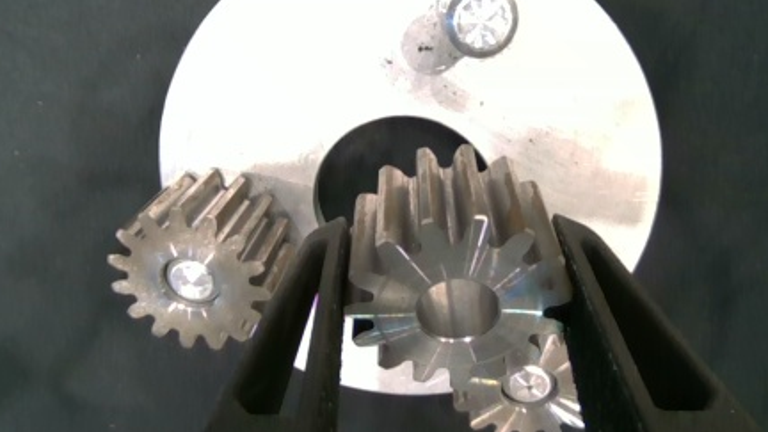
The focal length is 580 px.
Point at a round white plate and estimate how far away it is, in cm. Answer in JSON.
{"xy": [564, 121], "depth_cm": 14.9}
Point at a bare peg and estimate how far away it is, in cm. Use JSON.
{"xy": [479, 18], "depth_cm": 13.3}
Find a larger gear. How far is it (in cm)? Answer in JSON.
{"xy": [452, 281], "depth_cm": 10.9}
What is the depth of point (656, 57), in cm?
14.3
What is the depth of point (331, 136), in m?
0.155
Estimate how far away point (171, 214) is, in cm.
13.7
